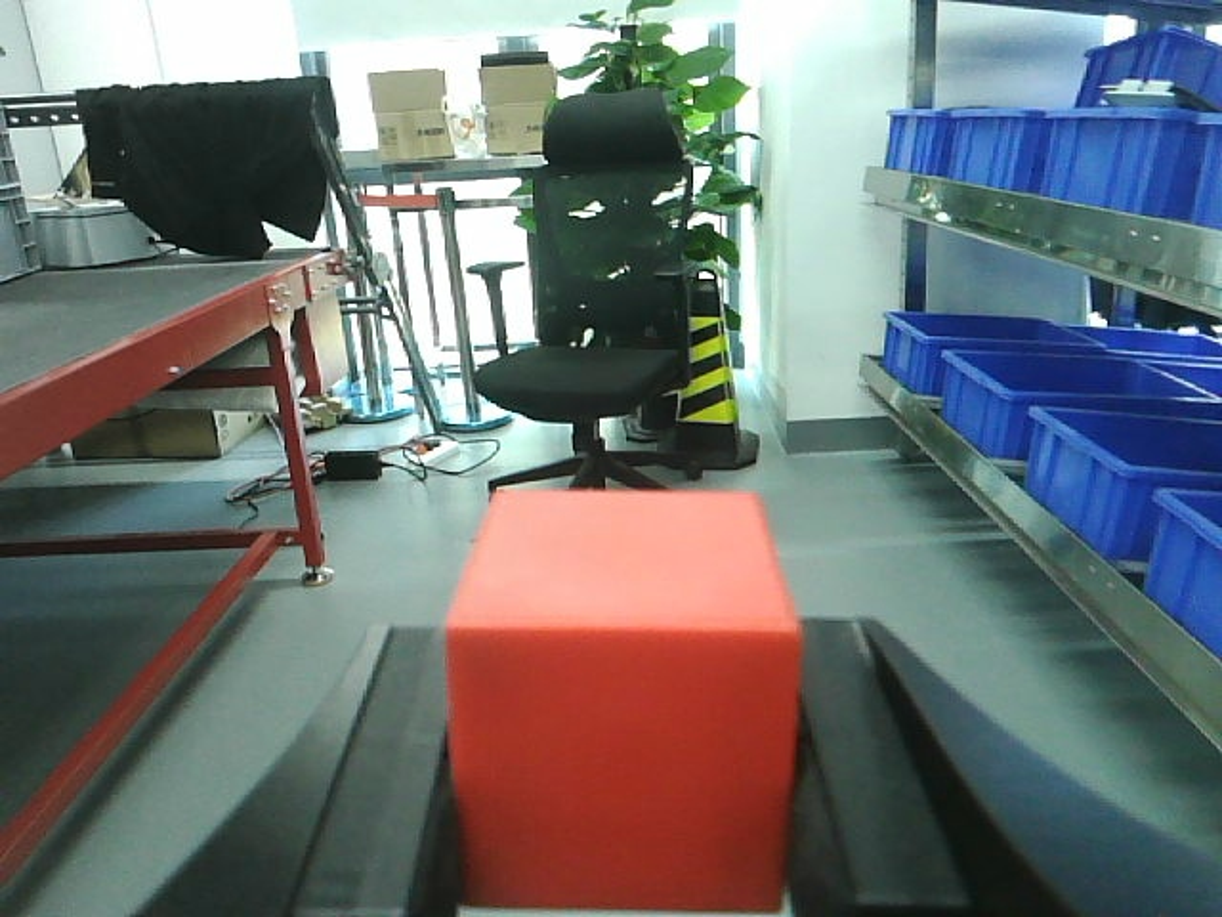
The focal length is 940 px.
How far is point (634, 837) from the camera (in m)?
0.088
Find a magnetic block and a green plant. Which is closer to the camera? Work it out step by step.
Magnetic block: pixel (625, 747), depth ≈ 8.4 cm
Green plant: pixel (659, 58), depth ≈ 317.6 cm
Compare the depths: 8.4 < 317.6
Closer to the camera: magnetic block
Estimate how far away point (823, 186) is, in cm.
275.9
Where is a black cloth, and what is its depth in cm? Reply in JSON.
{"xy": [193, 161], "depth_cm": 233.8}
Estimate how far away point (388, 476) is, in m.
3.050
